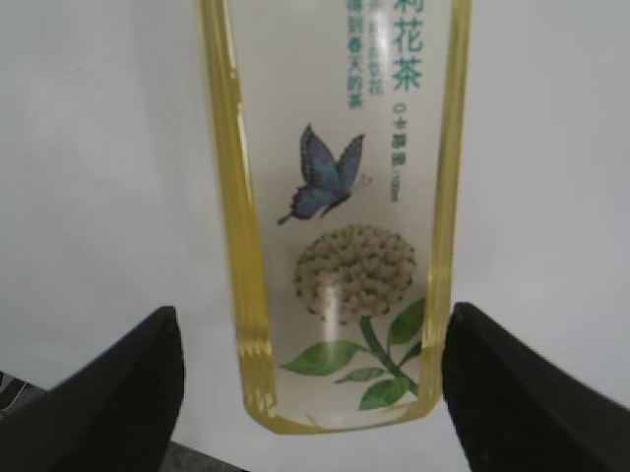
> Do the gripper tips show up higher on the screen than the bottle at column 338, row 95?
no
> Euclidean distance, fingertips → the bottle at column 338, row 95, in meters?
0.055 meters
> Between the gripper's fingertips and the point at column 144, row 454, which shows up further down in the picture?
the point at column 144, row 454
